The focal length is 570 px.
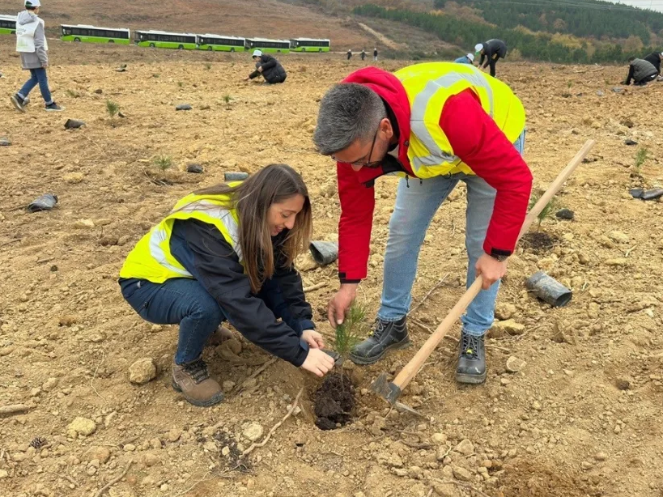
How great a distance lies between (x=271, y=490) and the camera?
2205 mm

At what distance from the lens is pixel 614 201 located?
4.77 metres

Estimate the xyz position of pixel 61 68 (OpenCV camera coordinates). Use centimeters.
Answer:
(-578, -386, 1236)

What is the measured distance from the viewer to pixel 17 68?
12.0 m

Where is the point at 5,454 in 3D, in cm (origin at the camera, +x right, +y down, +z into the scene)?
(-130, 82, 231)

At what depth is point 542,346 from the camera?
302 centimetres

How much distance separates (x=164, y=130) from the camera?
6.99 meters

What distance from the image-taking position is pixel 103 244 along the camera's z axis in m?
4.07

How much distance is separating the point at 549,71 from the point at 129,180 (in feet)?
42.1

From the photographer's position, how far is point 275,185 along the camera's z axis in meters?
2.26

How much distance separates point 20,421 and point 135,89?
319 inches

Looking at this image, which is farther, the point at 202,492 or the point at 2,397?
the point at 2,397

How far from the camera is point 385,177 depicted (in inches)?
222

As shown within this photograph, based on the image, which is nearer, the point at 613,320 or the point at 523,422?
the point at 523,422

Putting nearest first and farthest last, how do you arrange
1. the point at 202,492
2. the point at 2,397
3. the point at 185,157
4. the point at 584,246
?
the point at 202,492, the point at 2,397, the point at 584,246, the point at 185,157

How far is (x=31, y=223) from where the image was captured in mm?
4402

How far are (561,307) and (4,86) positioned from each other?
31.3 feet

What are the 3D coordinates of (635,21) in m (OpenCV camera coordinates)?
(26.75, -19.96, 48.74)

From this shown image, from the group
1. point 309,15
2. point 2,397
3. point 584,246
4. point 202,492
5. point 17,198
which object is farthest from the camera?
point 309,15

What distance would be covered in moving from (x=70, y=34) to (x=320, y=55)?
984cm

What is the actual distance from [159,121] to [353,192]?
5625mm

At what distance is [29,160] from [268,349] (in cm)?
447

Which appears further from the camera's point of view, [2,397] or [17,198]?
[17,198]
